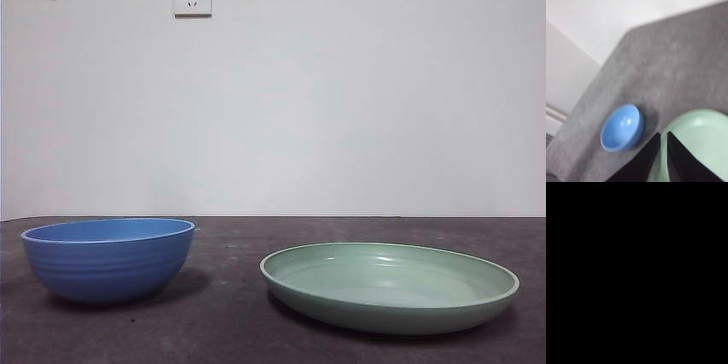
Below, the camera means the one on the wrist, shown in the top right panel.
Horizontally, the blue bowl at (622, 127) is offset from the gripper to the left.
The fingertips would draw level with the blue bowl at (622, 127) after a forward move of 37 centimeters.
